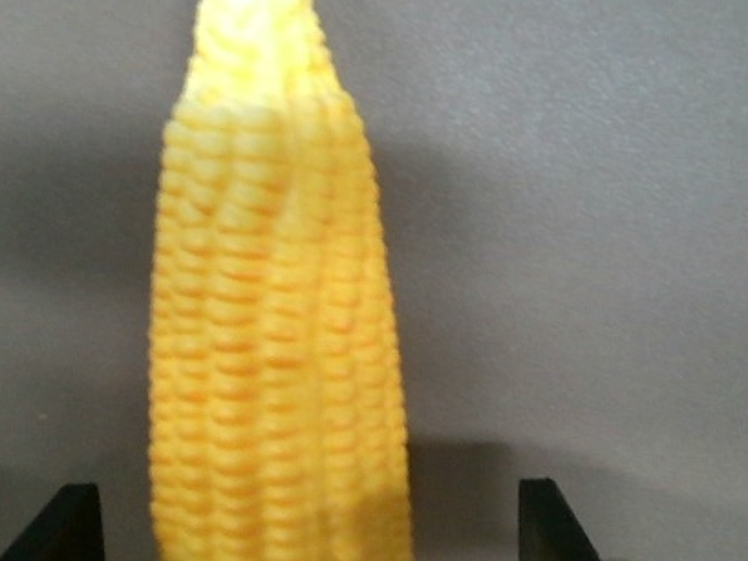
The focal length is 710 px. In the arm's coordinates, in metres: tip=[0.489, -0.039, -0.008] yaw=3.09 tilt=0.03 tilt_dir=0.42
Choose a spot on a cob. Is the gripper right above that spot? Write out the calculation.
Cob: at (273, 379)
Where the gripper would land: (312, 492)
Gap right in the picture ≈ -0.002 m
Gap up in the picture ≈ 0.042 m
Picture right, in the arm's axes = (cos(yaw), sin(yaw)) = (cos(3.09), sin(3.09)) = (-0.999, 0.052)
Picture up, in the arm's axes = (-sin(yaw), cos(yaw)) = (-0.052, -0.999)
Move = gap right * picture right + gap up * picture up = -0.002 * (-0.999, 0.052) + 0.042 * (-0.052, -0.999) = (0.000, -0.042) m
Goal = tip + move = (0.489, -0.039) + (0.000, -0.042) = (0.489, -0.081) m
Distance to move = sqrt(0.000^2 + (-0.042)^2) = 0.042 m
Lined up (within 0.02 m)? 0.042 >= 0.02, so no
